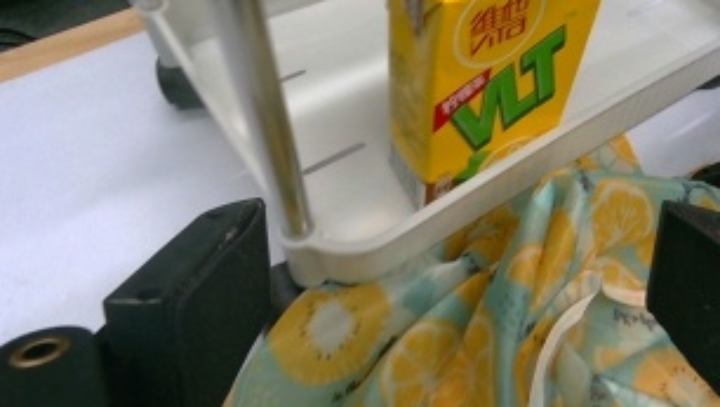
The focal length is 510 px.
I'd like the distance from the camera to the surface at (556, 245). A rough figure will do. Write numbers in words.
Eighteen centimetres
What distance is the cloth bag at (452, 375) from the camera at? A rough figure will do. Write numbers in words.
Nineteen centimetres
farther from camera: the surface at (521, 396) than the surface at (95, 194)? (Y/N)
N
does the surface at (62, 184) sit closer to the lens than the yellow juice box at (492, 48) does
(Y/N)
N
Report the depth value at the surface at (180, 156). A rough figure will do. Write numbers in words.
Thirty-one centimetres
